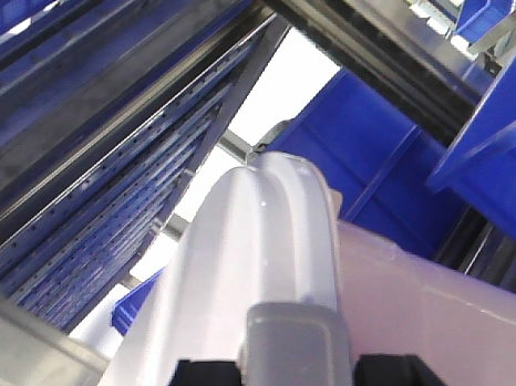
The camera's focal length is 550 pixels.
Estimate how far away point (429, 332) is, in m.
0.163
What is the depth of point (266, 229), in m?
0.131
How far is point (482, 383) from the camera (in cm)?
16.1
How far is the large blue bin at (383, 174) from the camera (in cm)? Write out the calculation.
True span ≈ 32.1 cm
Opposite edges: (304, 109), (450, 229)
Span in pixels = √((450 - 304)² + (229 - 109)²) = 189 px
Distance from the camera = focal length × true span / span in pixels = 550 × 32.1 / 189 = 93.4 cm
